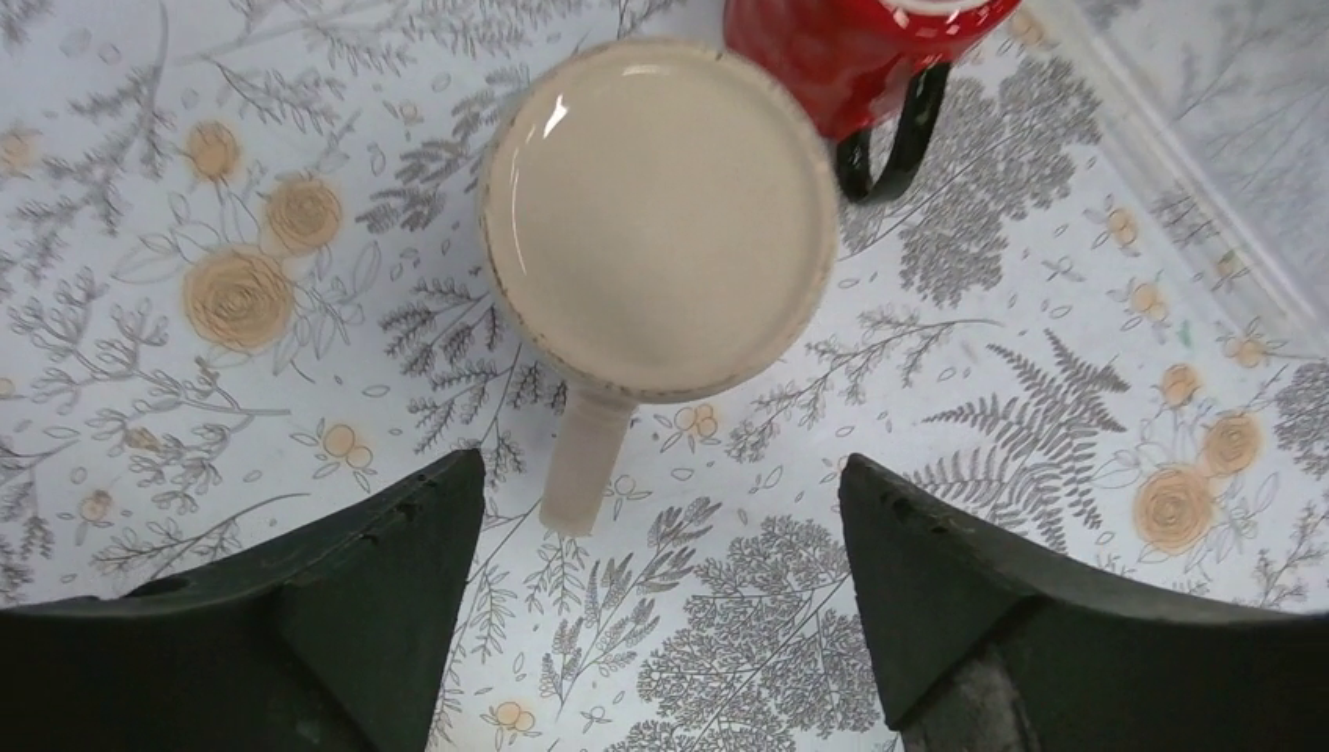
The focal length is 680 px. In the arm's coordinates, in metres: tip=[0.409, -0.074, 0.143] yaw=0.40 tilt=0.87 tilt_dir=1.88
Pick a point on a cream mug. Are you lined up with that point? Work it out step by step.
Cream mug: pixel (657, 199)
Going straight down, the gripper lands at: (629, 426)
Gap right in the picture: about -0.001 m
Gap up in the picture: about 0.056 m
Picture right, in the arm's axes = (cos(yaw), sin(yaw)) = (cos(0.40), sin(0.40)) = (0.921, 0.389)
Picture up, in the arm's axes = (-sin(yaw), cos(yaw)) = (-0.389, 0.921)
Move = gap right * picture right + gap up * picture up = -0.001 * (0.921, 0.389) + 0.056 * (-0.389, 0.921) = (-0.023, 0.051) m
New position = tip + move = (0.409, -0.074) + (-0.023, 0.051) = (0.386, -0.023) m
Length of the move = sqrt((-0.023)^2 + 0.051^2) = 0.056 m
Lined up (within 0.02 m)? 0.056 >= 0.02, so no
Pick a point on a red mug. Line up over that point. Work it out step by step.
Red mug: pixel (861, 55)
Going straight down, the gripper lands at: (629, 426)
Gap right in the picture: about 0.069 m
Gap up in the picture: about 0.122 m
Picture right, in the arm's axes = (cos(yaw), sin(yaw)) = (cos(0.40), sin(0.40)) = (0.921, 0.389)
Picture up, in the arm's axes = (-sin(yaw), cos(yaw)) = (-0.389, 0.921)
Move = gap right * picture right + gap up * picture up = 0.069 * (0.921, 0.389) + 0.122 * (-0.389, 0.921) = (0.016, 0.139) m
New position = tip + move = (0.409, -0.074) + (0.016, 0.139) = (0.425, 0.065) m
Length of the move = sqrt(0.016^2 + 0.139^2) = 0.140 m
Lined up before the move (within 0.02 m)? 0.140 >= 0.02, so no
